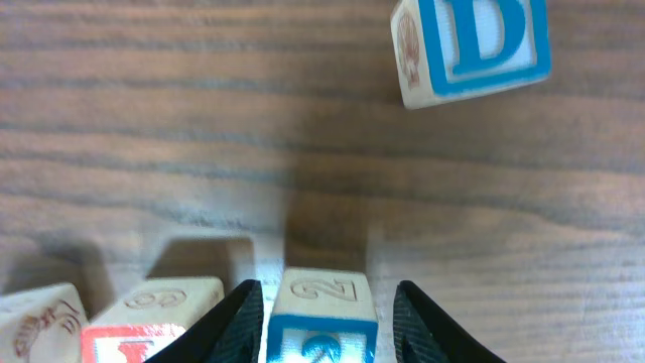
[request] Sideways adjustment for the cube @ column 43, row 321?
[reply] Probably 3.4 in left.
